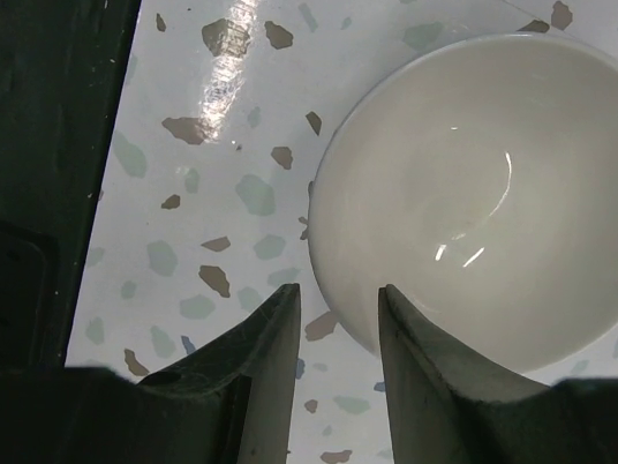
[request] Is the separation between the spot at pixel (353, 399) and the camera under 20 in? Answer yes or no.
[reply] Yes.
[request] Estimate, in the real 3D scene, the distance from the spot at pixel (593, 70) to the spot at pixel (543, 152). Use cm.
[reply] roughly 4.9 cm
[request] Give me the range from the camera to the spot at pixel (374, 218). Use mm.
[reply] It's roughly 187 mm from the lens.
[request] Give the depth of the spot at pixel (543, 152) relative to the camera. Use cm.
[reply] About 17.0 cm.
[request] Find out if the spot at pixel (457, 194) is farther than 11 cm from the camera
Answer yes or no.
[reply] Yes.
